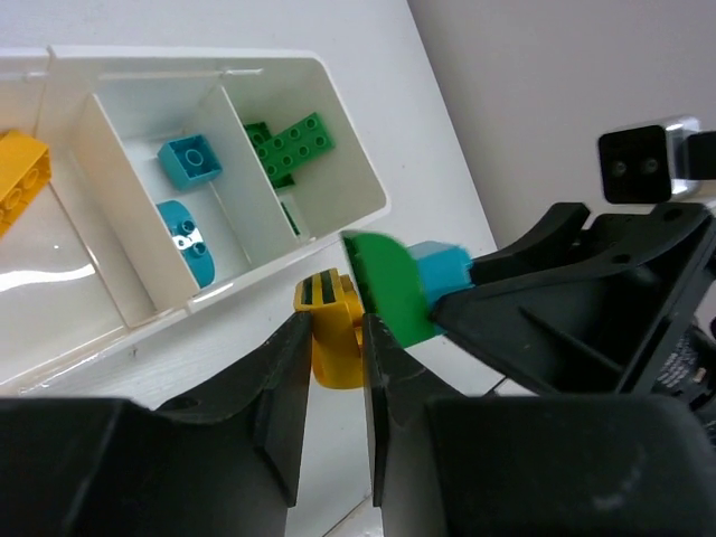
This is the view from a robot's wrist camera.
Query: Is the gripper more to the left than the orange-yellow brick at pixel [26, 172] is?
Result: no
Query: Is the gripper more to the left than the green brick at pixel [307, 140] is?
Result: no
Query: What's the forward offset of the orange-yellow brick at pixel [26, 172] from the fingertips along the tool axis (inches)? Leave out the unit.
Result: 4.3
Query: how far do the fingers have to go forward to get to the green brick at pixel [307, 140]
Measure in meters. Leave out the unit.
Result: 0.230
